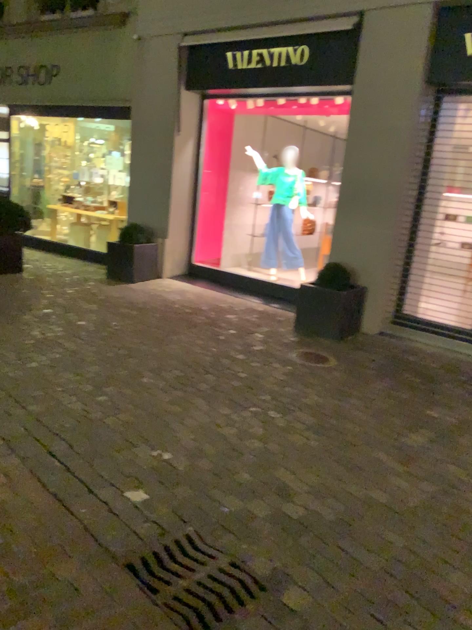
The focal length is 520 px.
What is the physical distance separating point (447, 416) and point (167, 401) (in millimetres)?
1896

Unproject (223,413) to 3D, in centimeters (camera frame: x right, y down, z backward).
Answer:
(-7, 66, -325)

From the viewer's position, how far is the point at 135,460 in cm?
265

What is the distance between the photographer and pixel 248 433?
3.03 meters

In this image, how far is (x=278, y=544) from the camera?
2.15m

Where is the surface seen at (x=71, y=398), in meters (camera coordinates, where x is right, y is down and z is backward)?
(-1.03, 0.57, -3.27)

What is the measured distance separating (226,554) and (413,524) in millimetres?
880

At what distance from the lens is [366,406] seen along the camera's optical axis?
3572mm

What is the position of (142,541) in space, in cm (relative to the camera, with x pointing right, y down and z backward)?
(-37, 94, -209)

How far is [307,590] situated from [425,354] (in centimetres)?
341

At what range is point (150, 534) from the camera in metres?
2.14

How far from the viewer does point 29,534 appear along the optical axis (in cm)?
204

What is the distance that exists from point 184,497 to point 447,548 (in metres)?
1.16

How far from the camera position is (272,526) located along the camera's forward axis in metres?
2.26

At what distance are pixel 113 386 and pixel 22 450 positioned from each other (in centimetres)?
94

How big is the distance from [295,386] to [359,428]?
2.25 feet

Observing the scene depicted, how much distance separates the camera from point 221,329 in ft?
16.3

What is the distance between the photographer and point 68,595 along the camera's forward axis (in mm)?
1766
